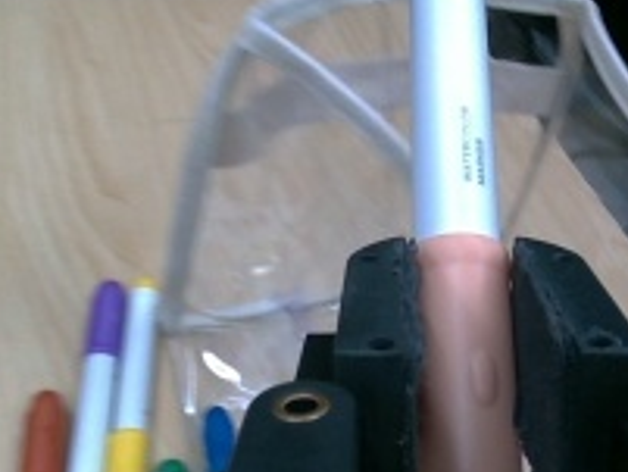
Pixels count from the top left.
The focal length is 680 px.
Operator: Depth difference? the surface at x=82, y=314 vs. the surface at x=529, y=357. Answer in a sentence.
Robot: My estimate is 285 mm.
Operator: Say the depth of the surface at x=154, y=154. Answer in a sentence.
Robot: That's 457 mm.
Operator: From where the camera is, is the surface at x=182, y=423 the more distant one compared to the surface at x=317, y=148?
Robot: no
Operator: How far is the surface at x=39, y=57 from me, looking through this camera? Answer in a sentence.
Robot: It's about 498 mm away.
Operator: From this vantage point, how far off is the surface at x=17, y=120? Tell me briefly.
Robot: Somewhere near 456 mm.
